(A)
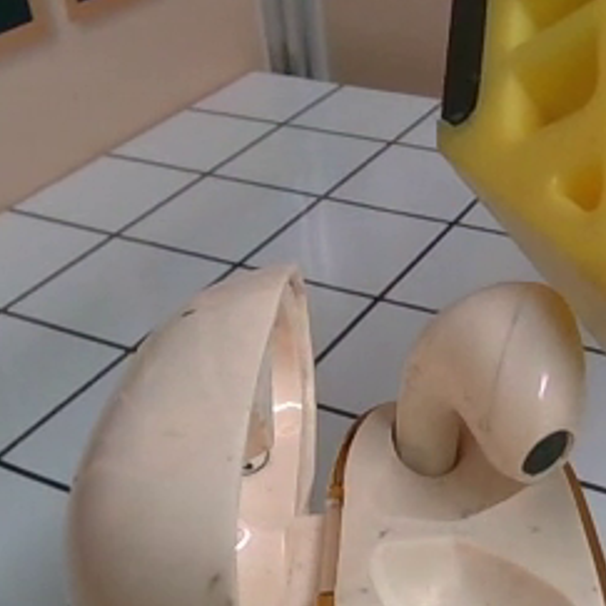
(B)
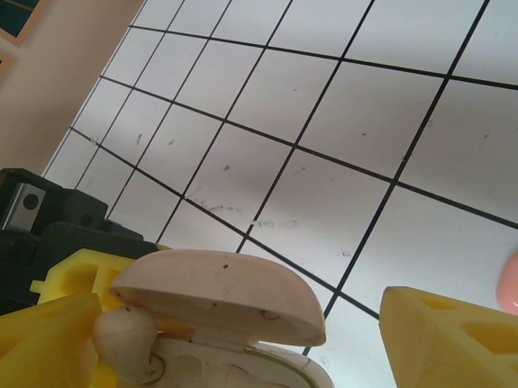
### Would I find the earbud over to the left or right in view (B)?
left

